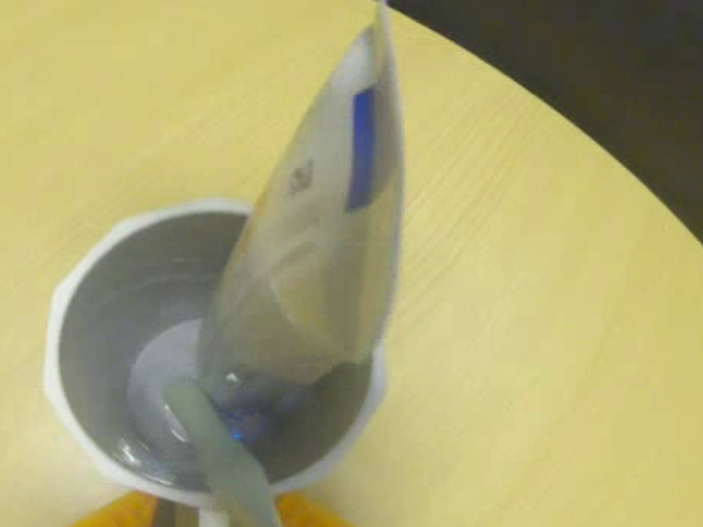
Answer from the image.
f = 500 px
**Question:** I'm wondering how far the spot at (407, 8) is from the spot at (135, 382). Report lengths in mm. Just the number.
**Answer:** 416

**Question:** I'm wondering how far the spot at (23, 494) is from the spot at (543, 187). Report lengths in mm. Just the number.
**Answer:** 339

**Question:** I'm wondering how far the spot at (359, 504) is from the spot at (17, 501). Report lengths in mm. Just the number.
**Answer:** 139

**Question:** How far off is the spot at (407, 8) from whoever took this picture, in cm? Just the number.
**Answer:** 39

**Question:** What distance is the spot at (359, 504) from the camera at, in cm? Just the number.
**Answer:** 18

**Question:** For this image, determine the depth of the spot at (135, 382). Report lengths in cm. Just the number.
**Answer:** 15

